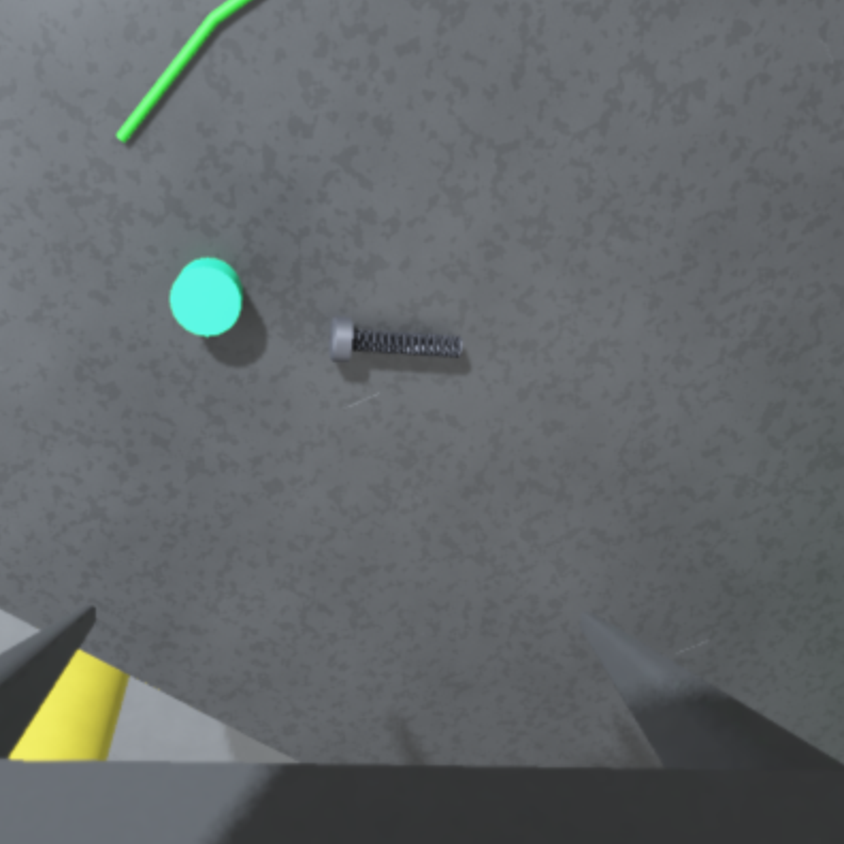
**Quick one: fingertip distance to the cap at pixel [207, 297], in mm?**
Straight-line range from the fingertips to the cap at pixel [207, 297]: 166 millimetres.

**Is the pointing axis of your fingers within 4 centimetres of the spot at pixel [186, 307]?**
no

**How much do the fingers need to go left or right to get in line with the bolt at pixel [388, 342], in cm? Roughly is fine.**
The arm's lateral step to align the jaws with the bolt at pixel [388, 342] is 2 centimetres to the right.

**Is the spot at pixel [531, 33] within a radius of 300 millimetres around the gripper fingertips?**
yes

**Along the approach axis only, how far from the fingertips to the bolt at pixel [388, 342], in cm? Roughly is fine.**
Along the gripper's pointing direction, the bolt at pixel [388, 342] lies ahead of the fingertips by 16 centimetres.

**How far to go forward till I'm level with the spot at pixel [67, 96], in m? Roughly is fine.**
The approach depth from the fingertips to the spot at pixel [67, 96] is about 0.14 metres.

